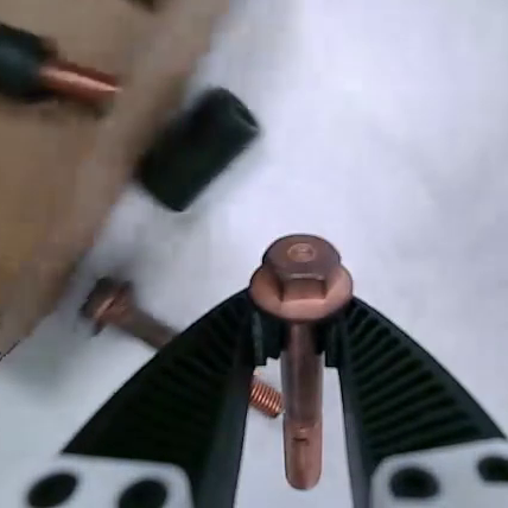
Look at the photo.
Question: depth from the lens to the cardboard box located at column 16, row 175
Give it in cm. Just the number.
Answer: 17.4

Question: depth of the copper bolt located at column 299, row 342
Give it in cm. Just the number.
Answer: 11.6

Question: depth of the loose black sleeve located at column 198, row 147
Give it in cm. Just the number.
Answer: 15.4

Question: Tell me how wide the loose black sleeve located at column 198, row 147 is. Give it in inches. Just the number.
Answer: 0.9

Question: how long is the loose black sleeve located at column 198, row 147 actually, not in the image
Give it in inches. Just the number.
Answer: 1.6

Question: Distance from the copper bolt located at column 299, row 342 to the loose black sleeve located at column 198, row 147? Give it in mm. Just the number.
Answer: 68

